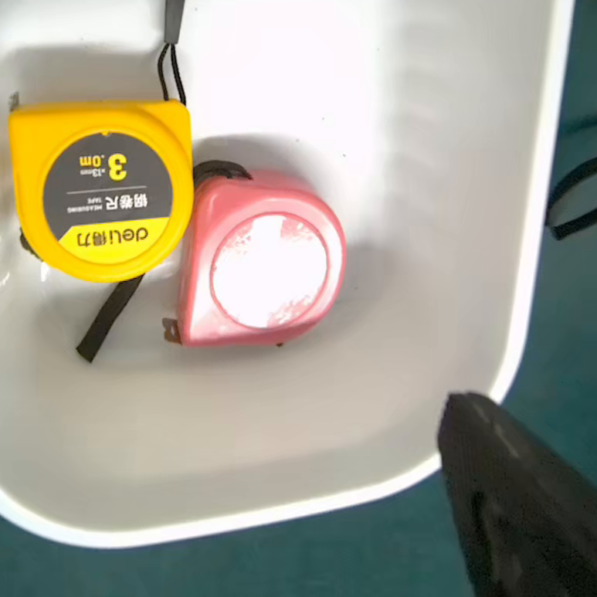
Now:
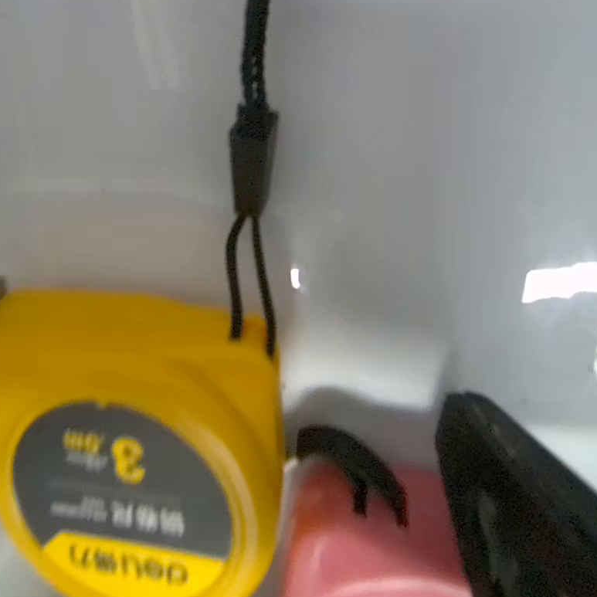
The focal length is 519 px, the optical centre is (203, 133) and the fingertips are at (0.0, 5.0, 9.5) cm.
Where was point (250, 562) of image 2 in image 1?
[179, 211]
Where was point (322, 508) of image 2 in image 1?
[211, 181]
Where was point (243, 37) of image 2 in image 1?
out of view
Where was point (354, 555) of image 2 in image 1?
[232, 194]
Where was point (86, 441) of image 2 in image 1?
[92, 160]
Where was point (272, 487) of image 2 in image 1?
[190, 180]
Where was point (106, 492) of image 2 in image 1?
[102, 192]
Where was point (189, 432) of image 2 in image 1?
[154, 143]
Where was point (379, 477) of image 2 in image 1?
[236, 168]
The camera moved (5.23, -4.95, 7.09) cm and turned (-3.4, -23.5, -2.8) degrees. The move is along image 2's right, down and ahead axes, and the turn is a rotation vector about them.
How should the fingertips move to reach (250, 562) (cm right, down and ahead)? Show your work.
Same point in image 1: (179, 211)
Lens distortion: small
Corrected for the turn = (179, 211) rotated by (3.4, 23.5, 2.8) degrees = (397, 188)
Disparity in y = 188 - 562 = -374 px
Pixels from centre = 188 - 133 = 55 px
Depth = (focal length * move down - pixels from centre * move ahead) / disparity = (519 * (-4.95) - 55 * 7.09) / (-374) = (-2569.05 - 389.95) / (-374) = -2959 / (-374) = 7.9 cm
Right of the camera ~ 0.7 cm
Down from the camera ~ 6.1 cm
Offset = (right, down, depth) - fingertips = (0.7, 6.1, 7.9) - (0.0, 5.0, 9.5) = (0.7, 1.1, -1.6) cm
Is that point where the fingertips would close? yes
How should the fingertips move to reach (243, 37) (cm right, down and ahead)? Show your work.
Same point in image 1: out of view, so can't triangulate
Estimated depth ~ 8.3 cm
Right of the camera = (x - centre x) * depth / focal length = (243 - 203) * 8.3 / 519 = 0.6 cm
Down from the camera = (y - centre y) * depth / focal length = (37 - 133) * 8.3 / 519 = -1.5 cm
Offset = (right, down, depth) - fingertips = (0.6, -1.5, 8.3) - (0.0, 5.0, 9.5) = (0.6, -6.5, -1.2) cm
Is that point where the fingertips would close? no
